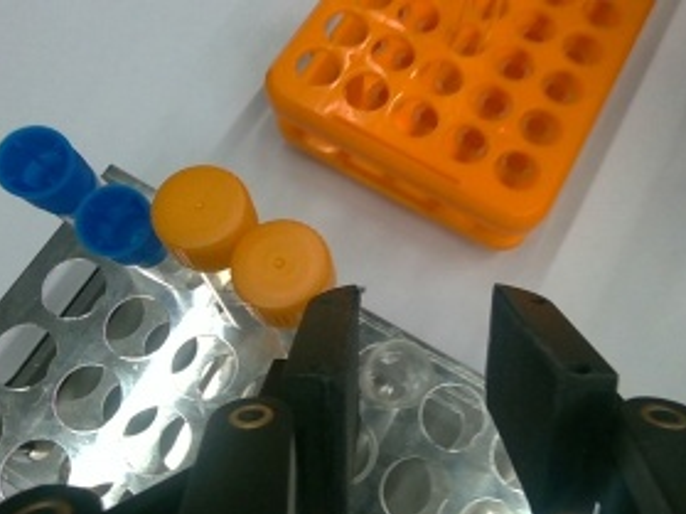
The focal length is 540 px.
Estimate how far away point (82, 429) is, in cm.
14.9
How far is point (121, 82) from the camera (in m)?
0.26
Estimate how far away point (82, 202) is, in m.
0.12
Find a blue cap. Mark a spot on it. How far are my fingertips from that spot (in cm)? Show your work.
Where the fingertips would meet: pixel (421, 330), depth ≈ 11.4 cm
Blue cap: pixel (40, 170), depth ≈ 11.6 cm
Forward = object depth - fingertip depth = 11.6 - 11.4 = 0.2 cm
Right of the fingertips ≈ -8.3 cm
Down from the fingertips ≈ -3.5 cm
Distance = sqrt(forward^2 + right^2 + down^2) = sqrt(0.2^2 + (-8.3)^2 + (-3.5)^2) = 9.0 cm
